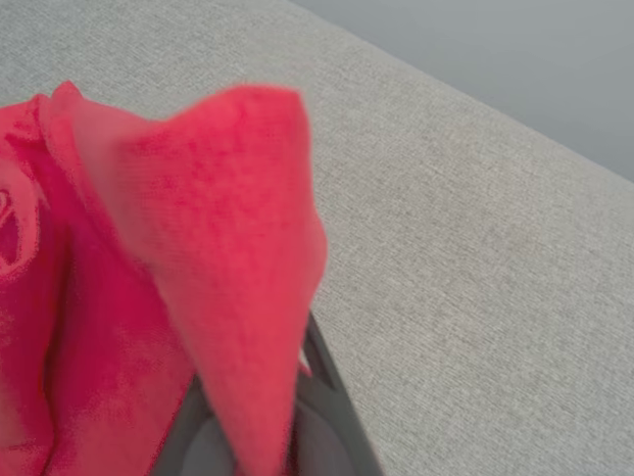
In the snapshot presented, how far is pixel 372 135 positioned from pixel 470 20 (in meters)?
0.281

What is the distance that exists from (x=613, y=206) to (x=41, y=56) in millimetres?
372

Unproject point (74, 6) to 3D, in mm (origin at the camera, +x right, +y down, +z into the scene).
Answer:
(-162, -155, 322)

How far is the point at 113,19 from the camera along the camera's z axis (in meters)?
0.324

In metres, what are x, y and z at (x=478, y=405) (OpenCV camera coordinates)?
(0.074, 0.077, 0.241)

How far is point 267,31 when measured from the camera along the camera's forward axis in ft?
1.169

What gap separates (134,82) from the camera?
296 mm

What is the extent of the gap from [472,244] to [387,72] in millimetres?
145

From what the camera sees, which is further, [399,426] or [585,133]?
[585,133]

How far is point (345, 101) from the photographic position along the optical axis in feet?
1.091

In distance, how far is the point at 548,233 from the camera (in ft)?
1.025

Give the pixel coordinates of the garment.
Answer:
(208, 236)

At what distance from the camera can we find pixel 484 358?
0.255 metres

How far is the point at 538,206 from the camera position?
0.324m

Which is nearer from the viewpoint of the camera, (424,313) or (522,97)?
(424,313)

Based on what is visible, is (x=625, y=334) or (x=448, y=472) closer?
(x=448, y=472)

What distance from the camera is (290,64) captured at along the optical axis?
340 mm

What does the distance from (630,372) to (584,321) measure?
0.105ft
